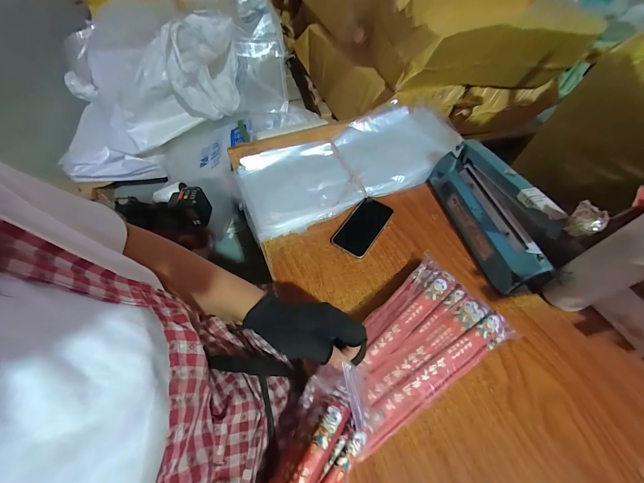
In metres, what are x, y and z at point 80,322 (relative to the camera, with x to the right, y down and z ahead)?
(-0.159, 0.054, 0.179)

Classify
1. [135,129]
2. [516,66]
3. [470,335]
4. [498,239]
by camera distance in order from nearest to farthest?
[470,335] → [498,239] → [135,129] → [516,66]

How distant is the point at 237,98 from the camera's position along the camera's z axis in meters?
1.099

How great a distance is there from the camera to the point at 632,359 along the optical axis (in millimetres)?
429

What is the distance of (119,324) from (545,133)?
3.154 ft

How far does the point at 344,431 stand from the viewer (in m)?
0.305

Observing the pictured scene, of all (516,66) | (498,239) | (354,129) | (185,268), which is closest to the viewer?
(185,268)

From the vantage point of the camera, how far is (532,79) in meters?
1.111

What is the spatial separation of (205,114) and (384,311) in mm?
916

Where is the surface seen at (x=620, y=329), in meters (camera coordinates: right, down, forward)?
(0.490, 0.144, 0.445)

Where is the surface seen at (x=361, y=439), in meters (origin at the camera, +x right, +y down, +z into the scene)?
(0.044, 0.222, 0.303)

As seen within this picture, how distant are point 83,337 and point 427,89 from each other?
118.8 centimetres

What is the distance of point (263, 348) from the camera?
17.48 inches

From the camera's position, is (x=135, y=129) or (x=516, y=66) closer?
(x=135, y=129)

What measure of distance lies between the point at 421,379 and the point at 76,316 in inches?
14.69

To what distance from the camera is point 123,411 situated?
0.577 ft

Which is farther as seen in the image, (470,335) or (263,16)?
(263,16)

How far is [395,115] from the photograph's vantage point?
0.719 m

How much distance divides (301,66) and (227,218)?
97.9 cm

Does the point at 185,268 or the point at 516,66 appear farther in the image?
the point at 516,66

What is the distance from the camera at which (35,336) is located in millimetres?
155

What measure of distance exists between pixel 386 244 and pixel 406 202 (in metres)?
0.120

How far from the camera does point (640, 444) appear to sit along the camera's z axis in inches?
14.67
